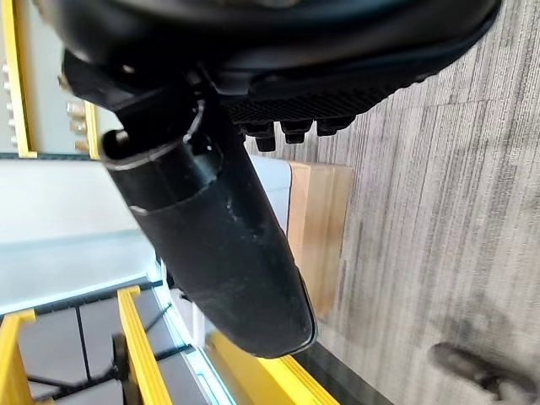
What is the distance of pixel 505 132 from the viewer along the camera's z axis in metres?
0.517

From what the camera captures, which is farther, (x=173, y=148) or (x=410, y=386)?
(x=410, y=386)

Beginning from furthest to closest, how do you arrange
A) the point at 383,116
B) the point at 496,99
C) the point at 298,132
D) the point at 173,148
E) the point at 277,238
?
the point at 383,116 → the point at 496,99 → the point at 298,132 → the point at 277,238 → the point at 173,148

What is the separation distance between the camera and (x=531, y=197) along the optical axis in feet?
1.615

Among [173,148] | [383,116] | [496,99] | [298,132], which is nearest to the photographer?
[173,148]

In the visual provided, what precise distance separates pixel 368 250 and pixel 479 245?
285mm

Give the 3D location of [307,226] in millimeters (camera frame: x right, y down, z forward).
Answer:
(114, 44, 743)

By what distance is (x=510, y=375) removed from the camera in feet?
1.757

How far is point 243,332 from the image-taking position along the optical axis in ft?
0.272

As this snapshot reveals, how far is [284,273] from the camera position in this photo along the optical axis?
79mm

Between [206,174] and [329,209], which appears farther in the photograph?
[329,209]

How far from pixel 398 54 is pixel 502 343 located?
76.4cm

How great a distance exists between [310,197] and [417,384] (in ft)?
1.967

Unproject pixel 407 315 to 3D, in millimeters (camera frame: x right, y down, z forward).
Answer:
(389, 293, 717)

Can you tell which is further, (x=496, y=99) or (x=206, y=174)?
(x=496, y=99)

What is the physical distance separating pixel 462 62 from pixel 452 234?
388 mm

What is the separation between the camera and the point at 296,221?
761 millimetres

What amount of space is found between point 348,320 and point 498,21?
875 millimetres

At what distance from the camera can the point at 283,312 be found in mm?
81

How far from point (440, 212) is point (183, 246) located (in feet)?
2.351

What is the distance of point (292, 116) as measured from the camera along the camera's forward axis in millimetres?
79

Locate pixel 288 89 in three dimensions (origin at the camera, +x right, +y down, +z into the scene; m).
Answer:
(0.005, -0.027, 0.056)

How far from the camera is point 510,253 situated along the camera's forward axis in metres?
0.523
